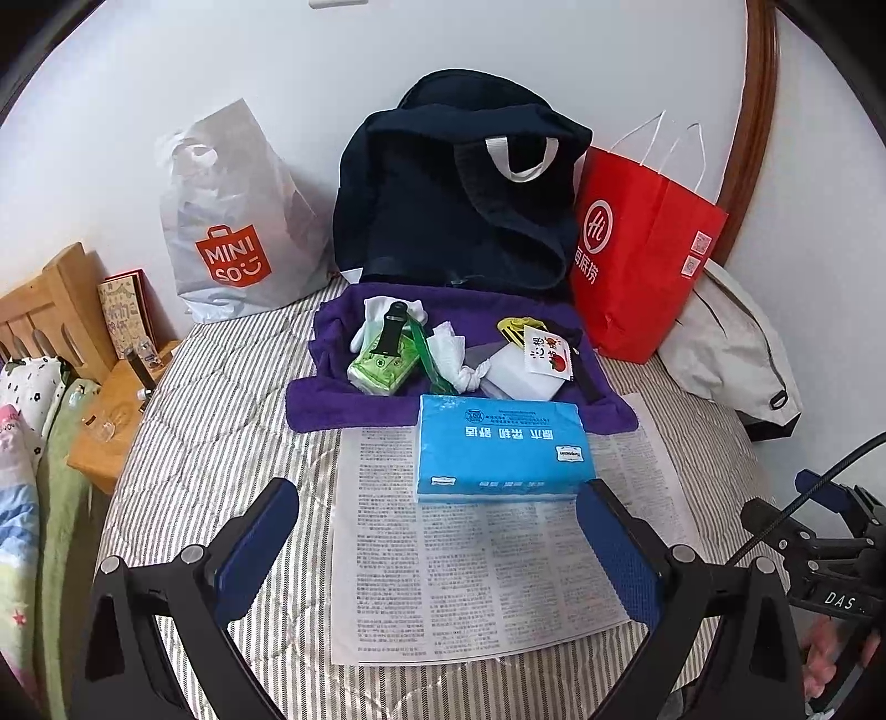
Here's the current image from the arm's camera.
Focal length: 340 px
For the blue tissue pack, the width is nine centimetres.
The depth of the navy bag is thirty-eight centimetres.
